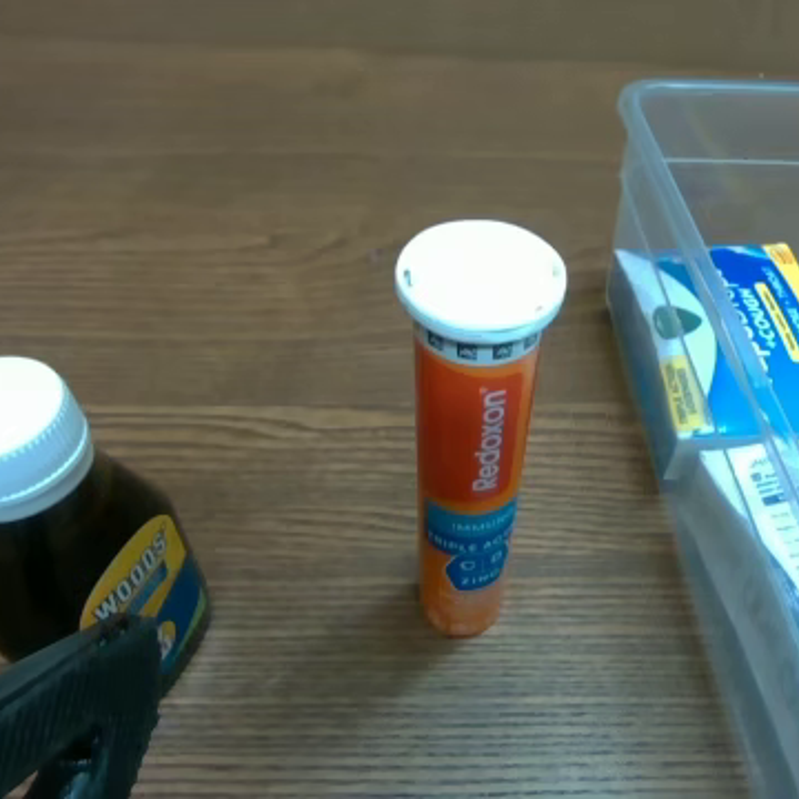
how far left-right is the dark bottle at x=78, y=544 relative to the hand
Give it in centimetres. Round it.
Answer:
left 9 centimetres
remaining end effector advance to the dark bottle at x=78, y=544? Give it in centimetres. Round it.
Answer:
6 centimetres
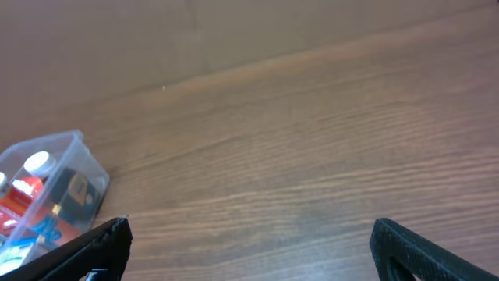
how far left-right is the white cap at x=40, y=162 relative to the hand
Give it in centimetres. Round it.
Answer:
left 27 centimetres
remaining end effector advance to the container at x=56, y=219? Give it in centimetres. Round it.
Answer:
18 centimetres
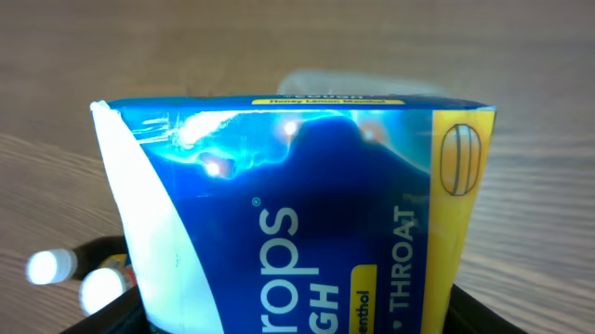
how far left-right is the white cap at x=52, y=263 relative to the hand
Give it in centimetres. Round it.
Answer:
left 23 centimetres
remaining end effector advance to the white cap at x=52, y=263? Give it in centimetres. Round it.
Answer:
15 centimetres
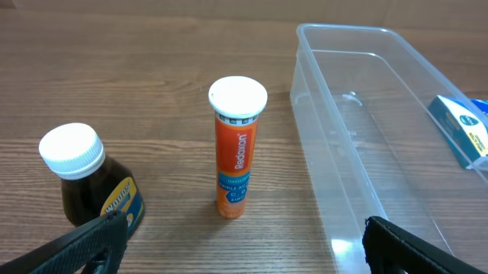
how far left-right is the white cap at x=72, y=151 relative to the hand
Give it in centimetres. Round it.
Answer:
left 10 centimetres
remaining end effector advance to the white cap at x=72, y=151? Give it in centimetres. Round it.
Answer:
5 centimetres
